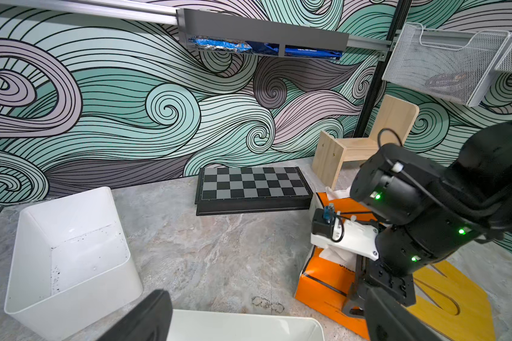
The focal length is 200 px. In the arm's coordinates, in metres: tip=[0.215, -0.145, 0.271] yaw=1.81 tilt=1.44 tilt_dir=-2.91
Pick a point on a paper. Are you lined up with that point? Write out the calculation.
Paper: pixel (339, 256)
Spot straight below the gripper: below the picture
Gap right in the picture ~ 0.133 m
Gap up in the picture ~ 0.160 m
Picture right, in the arm's axes = (cos(yaw), sin(yaw)) = (cos(1.81), sin(1.81)) = (-0.237, 0.972)
Picture up, in the arm's axes = (-sin(yaw), cos(yaw)) = (-0.972, -0.237)
Move = gap right * picture right + gap up * picture up = 0.133 * (-0.237, 0.972) + 0.160 * (-0.972, -0.237) = (-0.187, 0.091) m
Goal = tip + move = (0.215, -0.145) + (-0.187, 0.091) = (0.028, -0.054) m
Length of the move = sqrt((-0.187)**2 + 0.091**2) = 0.208 m
Lined up (within 0.02 m)? 0.208 >= 0.02, so no
